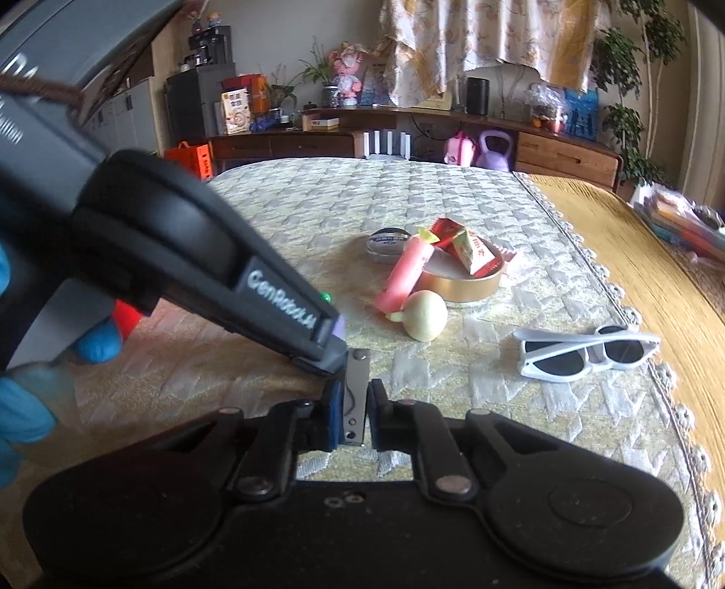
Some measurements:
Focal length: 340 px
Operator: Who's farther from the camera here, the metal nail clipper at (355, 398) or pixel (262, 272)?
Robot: the metal nail clipper at (355, 398)
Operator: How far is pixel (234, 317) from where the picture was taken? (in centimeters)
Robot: 6.7 centimeters or so.
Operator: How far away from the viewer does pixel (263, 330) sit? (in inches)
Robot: The camera is 2.9 inches from pixel (263, 330).
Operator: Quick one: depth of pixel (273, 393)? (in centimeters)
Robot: 16.9 centimeters, roughly.
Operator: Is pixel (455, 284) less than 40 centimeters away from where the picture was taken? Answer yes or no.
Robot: yes
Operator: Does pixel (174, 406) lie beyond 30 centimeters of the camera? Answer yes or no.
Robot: no
